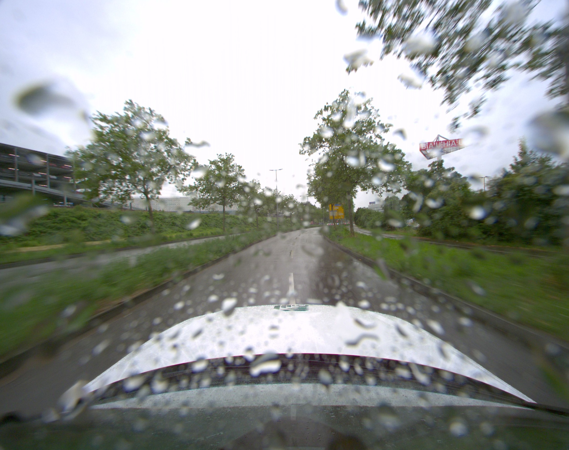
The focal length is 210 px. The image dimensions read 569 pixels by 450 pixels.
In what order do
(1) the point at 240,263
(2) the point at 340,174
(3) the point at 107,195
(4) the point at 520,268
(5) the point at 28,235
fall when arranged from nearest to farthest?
1. (4) the point at 520,268
2. (1) the point at 240,263
3. (2) the point at 340,174
4. (3) the point at 107,195
5. (5) the point at 28,235

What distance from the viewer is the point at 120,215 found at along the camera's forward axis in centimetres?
4044

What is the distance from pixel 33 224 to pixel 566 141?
45586 mm

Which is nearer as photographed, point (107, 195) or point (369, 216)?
point (107, 195)

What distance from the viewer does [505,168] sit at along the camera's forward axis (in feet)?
49.5

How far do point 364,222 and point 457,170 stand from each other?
2004 cm

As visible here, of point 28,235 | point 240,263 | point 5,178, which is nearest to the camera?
point 240,263

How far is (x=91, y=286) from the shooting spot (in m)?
3.54

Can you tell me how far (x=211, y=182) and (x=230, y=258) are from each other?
83.3 feet

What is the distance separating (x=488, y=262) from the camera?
18.0ft

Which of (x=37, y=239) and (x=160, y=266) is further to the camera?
(x=37, y=239)

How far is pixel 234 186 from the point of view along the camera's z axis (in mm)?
33999

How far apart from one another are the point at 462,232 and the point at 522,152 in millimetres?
6347

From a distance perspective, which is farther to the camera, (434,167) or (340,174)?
(434,167)

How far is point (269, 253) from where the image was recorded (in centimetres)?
1095

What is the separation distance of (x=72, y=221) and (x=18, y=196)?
3547cm

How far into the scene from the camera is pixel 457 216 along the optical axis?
49.1 feet

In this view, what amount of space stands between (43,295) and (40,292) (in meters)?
0.16

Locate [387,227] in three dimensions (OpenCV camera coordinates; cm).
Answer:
(1365, 56, 2925)

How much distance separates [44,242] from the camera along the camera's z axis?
26.4m

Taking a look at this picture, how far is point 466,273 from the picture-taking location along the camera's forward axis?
16.8ft

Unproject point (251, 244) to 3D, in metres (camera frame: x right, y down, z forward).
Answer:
(-2.69, 1.49, 15.44)

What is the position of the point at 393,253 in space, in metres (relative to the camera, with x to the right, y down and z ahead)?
(4.12, 1.16, 8.38)
